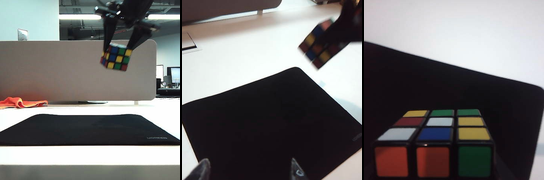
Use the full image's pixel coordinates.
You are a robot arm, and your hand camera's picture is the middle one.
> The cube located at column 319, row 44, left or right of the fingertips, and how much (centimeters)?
I'd say 9.9cm right.
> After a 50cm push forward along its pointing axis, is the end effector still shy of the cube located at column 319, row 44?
No.
